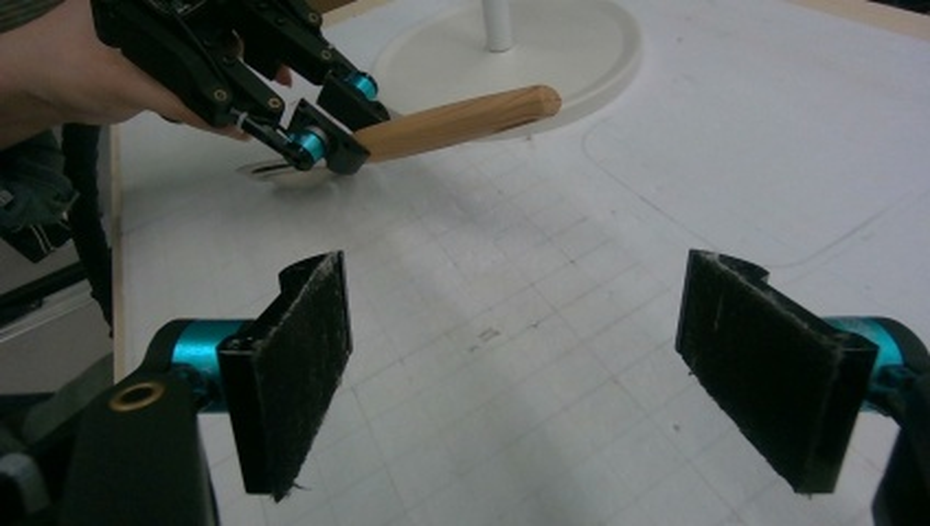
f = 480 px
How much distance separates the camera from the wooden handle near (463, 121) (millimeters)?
From the lens, the wooden handle near (463, 121) is about 210 millimeters away.
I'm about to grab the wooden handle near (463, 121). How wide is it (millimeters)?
The wooden handle near (463, 121) has a width of 17 millimeters.
